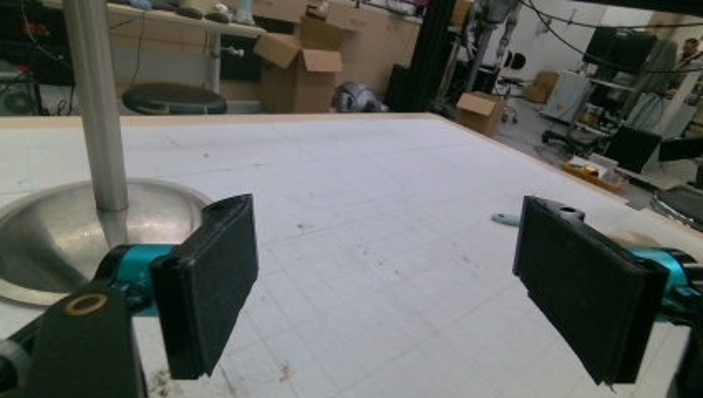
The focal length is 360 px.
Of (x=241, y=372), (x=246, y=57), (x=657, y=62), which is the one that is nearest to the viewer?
(x=241, y=372)

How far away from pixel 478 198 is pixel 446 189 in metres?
0.040

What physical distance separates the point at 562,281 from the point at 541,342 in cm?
20.0

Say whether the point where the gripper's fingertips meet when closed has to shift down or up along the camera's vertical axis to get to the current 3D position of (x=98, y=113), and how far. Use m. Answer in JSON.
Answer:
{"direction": "up", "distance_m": 0.057}

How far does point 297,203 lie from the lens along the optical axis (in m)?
0.341

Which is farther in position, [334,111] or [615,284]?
[334,111]

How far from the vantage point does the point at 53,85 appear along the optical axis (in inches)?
82.57

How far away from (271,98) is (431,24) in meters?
1.402

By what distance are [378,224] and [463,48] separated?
3.755 meters

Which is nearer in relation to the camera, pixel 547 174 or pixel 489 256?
pixel 489 256

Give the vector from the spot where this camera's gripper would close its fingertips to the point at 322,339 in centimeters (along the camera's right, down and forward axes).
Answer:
(-2.7, 7.5, 9.8)

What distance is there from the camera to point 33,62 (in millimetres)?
2007

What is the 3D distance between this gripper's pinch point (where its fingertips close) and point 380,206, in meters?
0.255

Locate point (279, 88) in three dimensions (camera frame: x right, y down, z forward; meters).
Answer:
(-0.483, -0.733, 2.401)

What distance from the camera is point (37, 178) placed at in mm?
292

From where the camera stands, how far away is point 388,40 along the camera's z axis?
3164mm

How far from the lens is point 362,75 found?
314.8 centimetres

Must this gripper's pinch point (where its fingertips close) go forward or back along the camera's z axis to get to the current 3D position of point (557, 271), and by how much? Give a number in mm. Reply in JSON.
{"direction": "back", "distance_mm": 32}

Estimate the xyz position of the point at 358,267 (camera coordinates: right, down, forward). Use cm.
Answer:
(0.6, 5.3, 27.6)

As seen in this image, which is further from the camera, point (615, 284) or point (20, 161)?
point (20, 161)

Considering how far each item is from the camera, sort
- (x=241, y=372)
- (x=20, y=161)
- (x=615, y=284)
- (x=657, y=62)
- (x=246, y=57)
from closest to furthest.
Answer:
1. (x=615, y=284)
2. (x=241, y=372)
3. (x=20, y=161)
4. (x=246, y=57)
5. (x=657, y=62)

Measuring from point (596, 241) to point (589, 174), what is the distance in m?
2.977

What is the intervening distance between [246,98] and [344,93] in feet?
2.428

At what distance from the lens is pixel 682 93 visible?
9.152 ft

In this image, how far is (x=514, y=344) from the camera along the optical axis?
23.8cm

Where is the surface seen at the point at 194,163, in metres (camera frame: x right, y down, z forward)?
(-0.160, -0.036, 0.367)

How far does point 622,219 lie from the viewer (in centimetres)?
47.5
